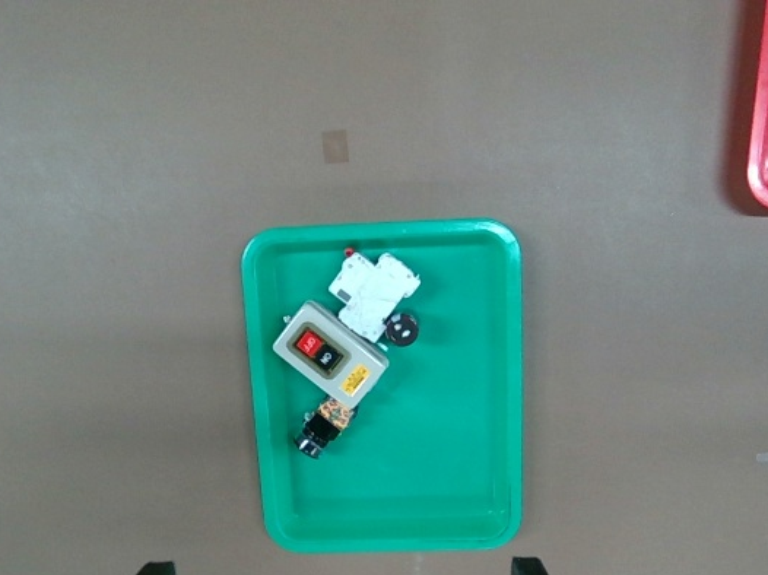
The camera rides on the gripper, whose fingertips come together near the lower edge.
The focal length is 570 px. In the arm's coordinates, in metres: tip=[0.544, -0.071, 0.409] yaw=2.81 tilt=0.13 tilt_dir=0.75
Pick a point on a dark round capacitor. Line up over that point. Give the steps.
Dark round capacitor: at (402, 332)
Where the gripper would land: (396, 343)
Gap right in the picture ~ 0.006 m
Gap up in the picture ~ 0.010 m
Picture right, in the arm's axes = (cos(yaw), sin(yaw)) = (cos(2.81), sin(2.81)) = (-0.946, 0.326)
Picture up, in the arm's axes = (-sin(yaw), cos(yaw)) = (-0.326, -0.946)
Move = gap right * picture right + gap up * picture up = 0.006 * (-0.946, 0.326) + 0.010 * (-0.326, -0.946) = (-0.009, -0.008) m
Goal = tip + move = (0.544, -0.071) + (-0.009, -0.008) = (0.535, -0.079) m
Distance to move = sqrt((-0.009)**2 + (-0.008)**2) = 0.012 m
Lined up to begin with (within 0.02 m)? 0.012 < 0.02, so yes
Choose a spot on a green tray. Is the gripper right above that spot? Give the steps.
Green tray: at (422, 475)
Where the gripper would land: (396, 343)
Gap right in the picture ~ 0.024 m
Gap up in the picture ~ -0.149 m
Picture right, in the arm's axes = (cos(yaw), sin(yaw)) = (cos(2.81), sin(2.81)) = (-0.946, 0.326)
Picture up, in the arm's axes = (-sin(yaw), cos(yaw)) = (-0.326, -0.946)
Move = gap right * picture right + gap up * picture up = 0.024 * (-0.946, 0.326) + (-0.149) * (-0.326, -0.946) = (0.026, 0.149) m
Goal = tip + move = (0.544, -0.071) + (0.026, 0.149) = (0.570, 0.078) m
Distance to move = sqrt(0.026**2 + 0.149**2) = 0.151 m
Lined up (within 0.02 m)? 0.151 >= 0.02, so no
